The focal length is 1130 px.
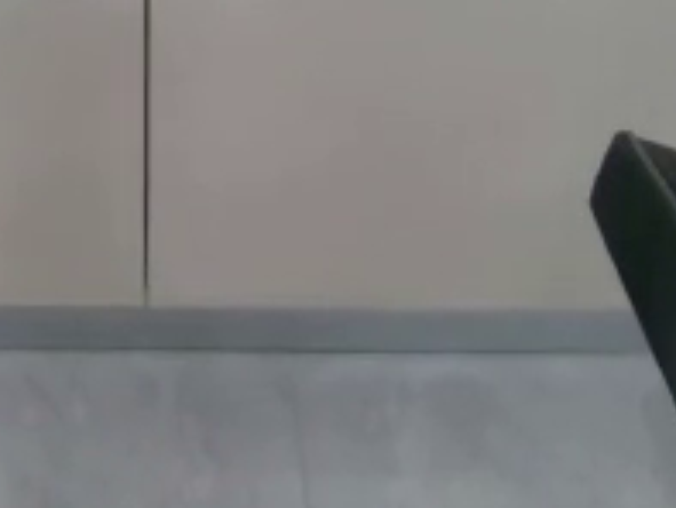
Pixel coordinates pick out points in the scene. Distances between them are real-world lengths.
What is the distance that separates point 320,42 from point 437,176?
149 millimetres

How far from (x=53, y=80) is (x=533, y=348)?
1.728 feet

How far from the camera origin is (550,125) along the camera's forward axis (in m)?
0.80

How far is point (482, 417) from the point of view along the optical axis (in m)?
1.00

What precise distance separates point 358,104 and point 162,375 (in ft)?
1.13

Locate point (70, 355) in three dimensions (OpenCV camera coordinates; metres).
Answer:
(-0.241, 0.091, 0.983)

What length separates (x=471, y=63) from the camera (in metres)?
0.75

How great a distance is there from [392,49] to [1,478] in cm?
46.5

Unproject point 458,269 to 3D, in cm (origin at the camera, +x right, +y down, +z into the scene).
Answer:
(8.6, 1.1, 89.6)

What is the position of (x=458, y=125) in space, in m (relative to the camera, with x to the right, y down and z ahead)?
(0.076, -0.088, 0.786)

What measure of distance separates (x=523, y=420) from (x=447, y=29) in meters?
0.40

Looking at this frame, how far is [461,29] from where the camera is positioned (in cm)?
72.8

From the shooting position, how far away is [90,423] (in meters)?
0.94

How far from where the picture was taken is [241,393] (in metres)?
0.98

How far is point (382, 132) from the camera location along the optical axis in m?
0.78

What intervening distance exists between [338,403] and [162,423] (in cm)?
15.2

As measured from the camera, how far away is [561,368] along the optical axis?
104.5 centimetres

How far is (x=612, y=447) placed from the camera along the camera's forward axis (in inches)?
39.07
